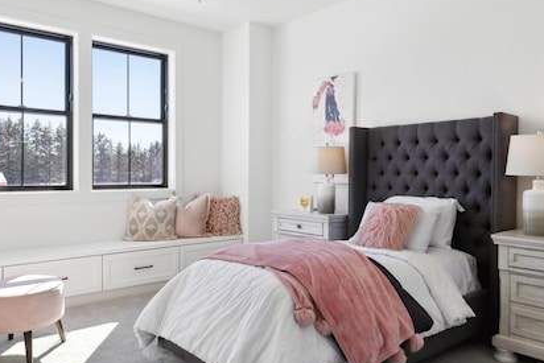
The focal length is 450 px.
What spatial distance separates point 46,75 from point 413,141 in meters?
3.36

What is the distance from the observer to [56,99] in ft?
13.9

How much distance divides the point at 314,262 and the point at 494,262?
1385 mm

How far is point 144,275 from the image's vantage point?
421 cm

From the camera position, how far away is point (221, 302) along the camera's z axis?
227 cm

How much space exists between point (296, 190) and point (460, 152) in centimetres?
188

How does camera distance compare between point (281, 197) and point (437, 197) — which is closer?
point (437, 197)

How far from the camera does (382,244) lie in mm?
2997

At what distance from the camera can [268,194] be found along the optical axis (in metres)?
5.06

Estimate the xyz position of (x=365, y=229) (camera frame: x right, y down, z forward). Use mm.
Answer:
(645, 330, 3166)

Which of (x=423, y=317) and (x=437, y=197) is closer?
(x=423, y=317)

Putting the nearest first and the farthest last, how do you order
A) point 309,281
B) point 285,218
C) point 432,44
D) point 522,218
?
point 309,281, point 522,218, point 432,44, point 285,218

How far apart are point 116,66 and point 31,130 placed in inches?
43.0

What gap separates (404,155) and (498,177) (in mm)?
834

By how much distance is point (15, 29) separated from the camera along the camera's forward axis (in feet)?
13.2

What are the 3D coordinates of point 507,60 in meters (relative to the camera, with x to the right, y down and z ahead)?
(1.65, -0.85, 3.21)

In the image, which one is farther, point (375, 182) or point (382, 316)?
point (375, 182)

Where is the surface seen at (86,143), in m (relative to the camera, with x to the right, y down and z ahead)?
(-1.79, -0.37, 4.31)

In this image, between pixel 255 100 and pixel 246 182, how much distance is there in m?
0.90

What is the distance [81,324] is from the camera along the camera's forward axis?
133 inches

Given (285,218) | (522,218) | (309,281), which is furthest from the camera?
(285,218)

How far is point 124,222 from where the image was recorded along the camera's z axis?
15.0ft

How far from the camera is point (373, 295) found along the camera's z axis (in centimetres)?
229
